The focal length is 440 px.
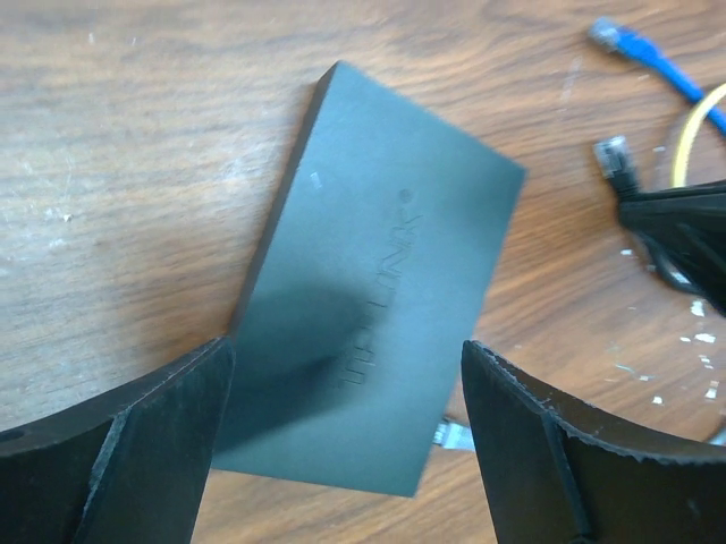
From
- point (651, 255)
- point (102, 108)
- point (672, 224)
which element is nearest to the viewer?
point (102, 108)

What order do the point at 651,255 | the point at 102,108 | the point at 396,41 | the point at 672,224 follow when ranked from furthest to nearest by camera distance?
1. the point at 651,255
2. the point at 672,224
3. the point at 396,41
4. the point at 102,108

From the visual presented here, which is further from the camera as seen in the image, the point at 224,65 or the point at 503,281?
the point at 503,281

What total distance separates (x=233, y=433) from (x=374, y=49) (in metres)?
0.169

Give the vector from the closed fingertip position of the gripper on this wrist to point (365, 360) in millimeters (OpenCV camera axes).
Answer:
(6, 10, 31)

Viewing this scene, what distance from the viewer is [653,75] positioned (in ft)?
0.857

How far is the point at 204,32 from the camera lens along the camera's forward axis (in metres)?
0.167

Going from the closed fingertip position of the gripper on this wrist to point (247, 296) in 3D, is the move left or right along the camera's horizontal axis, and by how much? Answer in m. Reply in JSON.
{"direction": "left", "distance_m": 0.037}

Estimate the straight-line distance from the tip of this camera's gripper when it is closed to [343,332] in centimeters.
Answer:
2.6

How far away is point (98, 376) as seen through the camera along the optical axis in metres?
0.166

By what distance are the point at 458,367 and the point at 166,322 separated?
0.125m

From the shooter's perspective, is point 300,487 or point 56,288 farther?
point 300,487

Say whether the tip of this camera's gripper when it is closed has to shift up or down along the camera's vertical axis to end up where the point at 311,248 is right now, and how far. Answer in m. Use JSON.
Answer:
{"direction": "up", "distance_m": 0.034}

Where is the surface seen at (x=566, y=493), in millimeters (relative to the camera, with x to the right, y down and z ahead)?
(33, 36, 73)

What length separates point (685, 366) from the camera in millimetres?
303

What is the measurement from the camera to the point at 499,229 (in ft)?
0.653

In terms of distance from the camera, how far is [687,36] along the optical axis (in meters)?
0.269

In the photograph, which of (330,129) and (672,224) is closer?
(330,129)

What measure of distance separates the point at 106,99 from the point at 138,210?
4.0 centimetres

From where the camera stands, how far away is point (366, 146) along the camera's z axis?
0.171m

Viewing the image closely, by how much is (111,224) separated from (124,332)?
0.041 metres

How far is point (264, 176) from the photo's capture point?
0.595ft

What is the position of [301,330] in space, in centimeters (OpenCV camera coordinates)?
(-2.6, 2.1, 16.7)

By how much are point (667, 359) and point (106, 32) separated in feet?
1.165

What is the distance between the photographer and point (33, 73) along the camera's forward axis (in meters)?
0.148

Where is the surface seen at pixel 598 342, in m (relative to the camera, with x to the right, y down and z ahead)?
(0.139, 0.041, 0.267)

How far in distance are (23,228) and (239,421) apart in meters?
0.101
